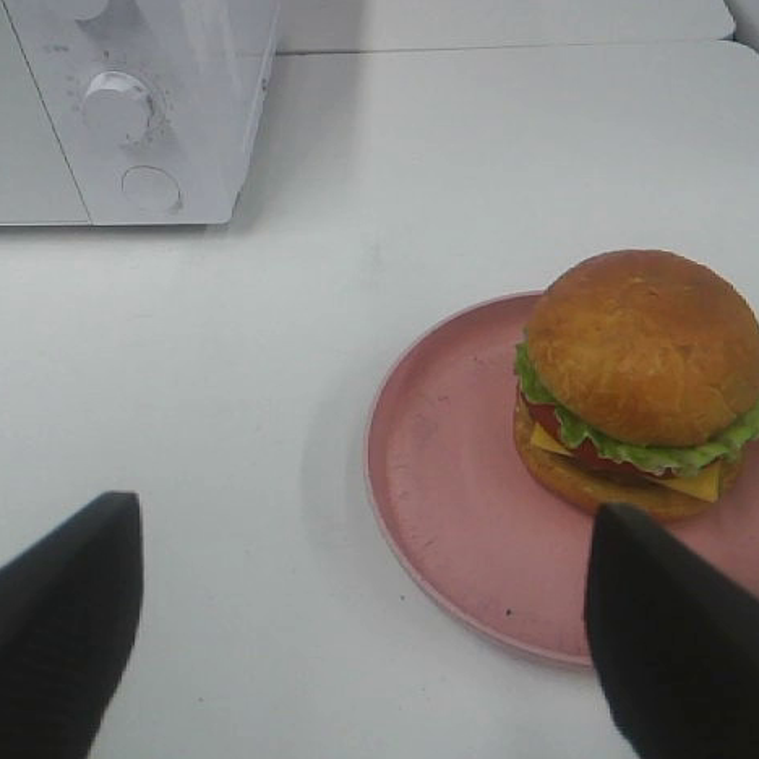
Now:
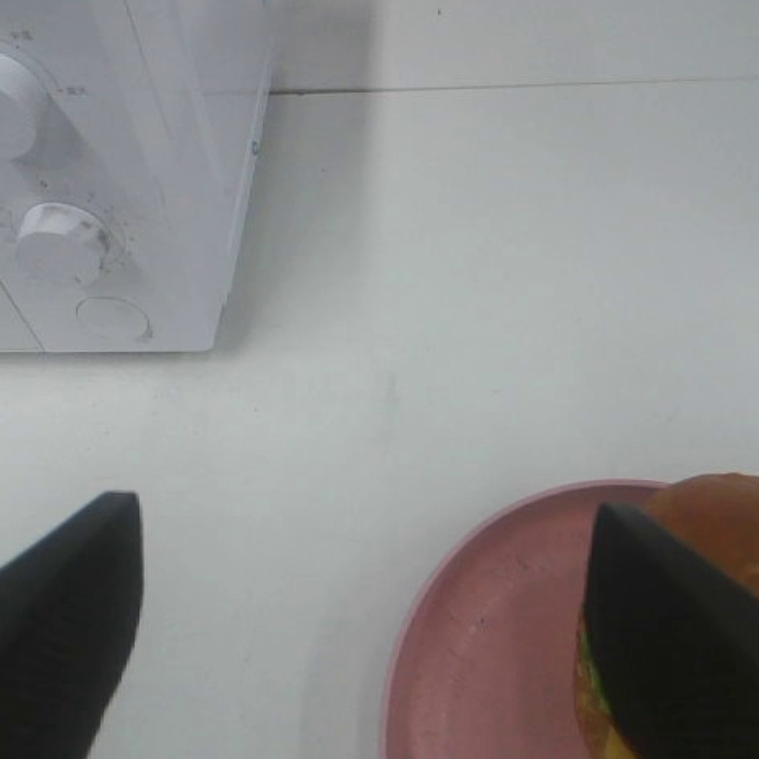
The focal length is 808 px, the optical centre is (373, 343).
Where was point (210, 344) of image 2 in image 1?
[228, 217]
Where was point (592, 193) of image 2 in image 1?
[545, 120]
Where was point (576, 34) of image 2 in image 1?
[536, 11]
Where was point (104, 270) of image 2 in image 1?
[147, 138]
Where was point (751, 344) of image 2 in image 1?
[668, 220]
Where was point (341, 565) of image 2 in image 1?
[333, 366]
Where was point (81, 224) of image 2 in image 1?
[134, 87]
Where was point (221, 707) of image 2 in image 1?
[236, 455]
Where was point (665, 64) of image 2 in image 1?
[609, 31]
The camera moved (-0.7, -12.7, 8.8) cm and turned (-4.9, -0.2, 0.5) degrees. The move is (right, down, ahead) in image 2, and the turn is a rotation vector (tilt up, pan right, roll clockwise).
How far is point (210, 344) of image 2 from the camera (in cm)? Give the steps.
Same point in image 1: (228, 217)
Lens distortion: small
With the camera's turn undone = (228, 217) rotated by (4.9, 0.2, -0.5) degrees = (227, 146)
Disparity in y = 146 - 344 = -198 px
Pixels from centre = 146 - 343 = -197 px
Depth = (focal length × move down - pixels from centre × move ahead) / disparity = (808 × (-12.7) - (-197) × 8.8) / (-198) = (-10261.6 - (-1733.6)) / (-198) = -8528 / (-198) = 43.1 cm
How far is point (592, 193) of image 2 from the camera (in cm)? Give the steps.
Same point in image 1: (545, 120)
Lens distortion: small
With the camera's turn undone = (545, 120) rotated by (4.9, 0.2, -0.5) degrees = (551, 42)
Disparity in y = 42 - 193 = -151 px
Pixels from centre = 42 - 343 = -301 px
Depth = (focal length × move down - pixels from centre × move ahead) / disparity = (808 × (-12.7) - (-301) × 8.8) / (-151) = (-10261.6 - (-2648.8)) / (-151) = -7612.8 / (-151) = 50.4 cm
